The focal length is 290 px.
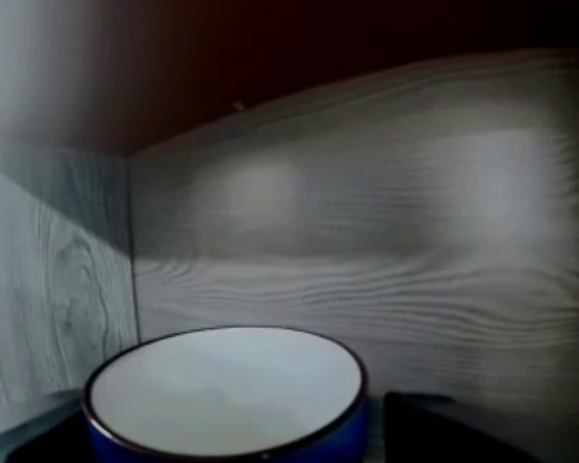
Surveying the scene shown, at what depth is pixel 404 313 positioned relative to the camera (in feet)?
0.451

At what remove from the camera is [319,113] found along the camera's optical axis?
0.156m

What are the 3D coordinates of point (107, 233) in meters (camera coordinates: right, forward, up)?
(-0.136, 0.189, 0.000)

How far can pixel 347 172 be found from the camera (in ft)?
0.492

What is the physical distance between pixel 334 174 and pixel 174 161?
0.389ft

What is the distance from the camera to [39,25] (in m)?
0.069

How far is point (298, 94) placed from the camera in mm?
159

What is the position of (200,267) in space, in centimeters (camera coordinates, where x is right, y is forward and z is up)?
(-6.2, 19.2, -2.5)

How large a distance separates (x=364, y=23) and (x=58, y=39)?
0.403 feet

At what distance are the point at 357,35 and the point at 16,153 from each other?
20.5cm

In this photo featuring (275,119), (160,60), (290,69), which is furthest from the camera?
(275,119)

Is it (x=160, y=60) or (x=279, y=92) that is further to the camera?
(x=279, y=92)

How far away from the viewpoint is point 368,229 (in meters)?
0.146

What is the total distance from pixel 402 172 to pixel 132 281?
204 mm

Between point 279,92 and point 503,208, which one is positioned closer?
point 503,208

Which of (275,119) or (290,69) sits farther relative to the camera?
(275,119)

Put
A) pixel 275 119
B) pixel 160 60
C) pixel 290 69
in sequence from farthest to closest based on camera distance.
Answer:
pixel 275 119, pixel 290 69, pixel 160 60

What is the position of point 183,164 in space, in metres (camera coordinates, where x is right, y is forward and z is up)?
(-0.075, 0.195, 0.049)

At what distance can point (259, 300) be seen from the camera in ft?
0.566

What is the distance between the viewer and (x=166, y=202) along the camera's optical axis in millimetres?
201

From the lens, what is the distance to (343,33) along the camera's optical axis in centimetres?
11.2

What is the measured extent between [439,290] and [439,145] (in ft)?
0.223

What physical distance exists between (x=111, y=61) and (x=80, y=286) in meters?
0.149
